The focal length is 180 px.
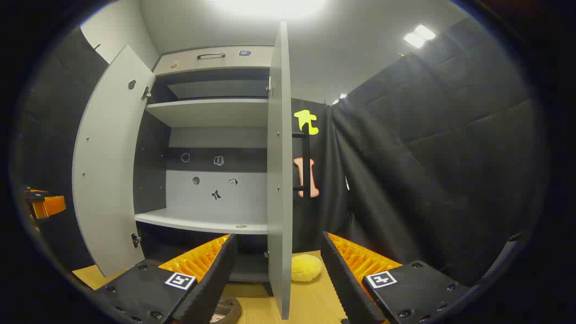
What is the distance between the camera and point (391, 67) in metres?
0.862

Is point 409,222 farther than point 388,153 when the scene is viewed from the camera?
No

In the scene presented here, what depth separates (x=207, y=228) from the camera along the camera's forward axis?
45.5 cm

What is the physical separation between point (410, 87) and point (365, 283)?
1.099 meters

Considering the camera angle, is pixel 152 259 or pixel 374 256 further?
pixel 152 259

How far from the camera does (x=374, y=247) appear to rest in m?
0.930

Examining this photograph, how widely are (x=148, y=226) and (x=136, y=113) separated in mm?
477

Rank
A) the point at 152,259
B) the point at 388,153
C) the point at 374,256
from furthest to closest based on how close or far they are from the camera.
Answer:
the point at 388,153 > the point at 152,259 > the point at 374,256

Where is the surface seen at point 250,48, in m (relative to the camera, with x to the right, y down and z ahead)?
(-0.144, -0.517, 0.555)

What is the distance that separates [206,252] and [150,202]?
2.174ft

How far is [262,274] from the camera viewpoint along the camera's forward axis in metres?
0.475

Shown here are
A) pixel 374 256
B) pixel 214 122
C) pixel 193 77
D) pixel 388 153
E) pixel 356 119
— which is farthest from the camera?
pixel 356 119

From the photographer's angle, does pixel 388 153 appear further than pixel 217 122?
Yes

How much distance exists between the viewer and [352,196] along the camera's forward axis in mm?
1245

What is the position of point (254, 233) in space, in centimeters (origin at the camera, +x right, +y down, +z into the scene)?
(-9.4, 23.8, 46.7)

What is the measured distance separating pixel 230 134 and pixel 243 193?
318 mm

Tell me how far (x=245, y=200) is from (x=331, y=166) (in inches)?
31.45

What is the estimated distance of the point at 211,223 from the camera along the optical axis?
0.518 meters

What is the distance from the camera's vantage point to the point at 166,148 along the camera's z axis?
2.259 ft

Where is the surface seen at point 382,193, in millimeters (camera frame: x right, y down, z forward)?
(603, 226, 980)

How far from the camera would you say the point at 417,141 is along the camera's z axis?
0.739 meters

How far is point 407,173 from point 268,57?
36.81 inches

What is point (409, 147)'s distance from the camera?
0.797m
